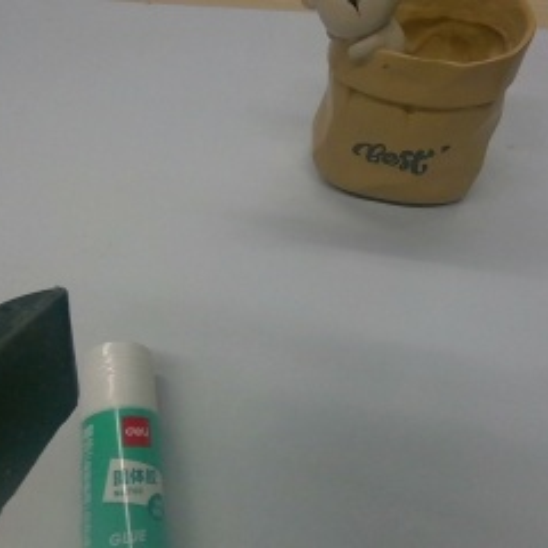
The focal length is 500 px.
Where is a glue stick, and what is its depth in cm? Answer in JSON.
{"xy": [122, 455], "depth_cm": 15.0}
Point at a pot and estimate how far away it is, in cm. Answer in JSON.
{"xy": [416, 103], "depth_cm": 19.1}
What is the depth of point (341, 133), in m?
0.217
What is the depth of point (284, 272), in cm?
22.0
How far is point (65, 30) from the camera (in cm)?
36.9
